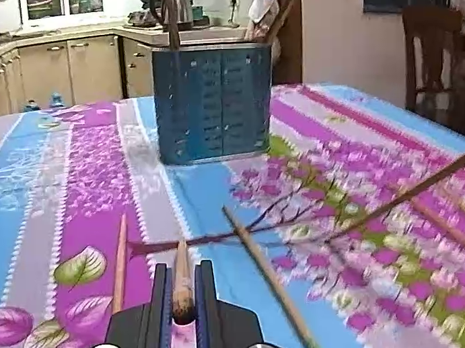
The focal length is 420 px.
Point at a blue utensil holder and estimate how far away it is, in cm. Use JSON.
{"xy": [213, 92], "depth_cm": 49.0}
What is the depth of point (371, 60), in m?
1.84
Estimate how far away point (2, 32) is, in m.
3.26
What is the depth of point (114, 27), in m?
3.08
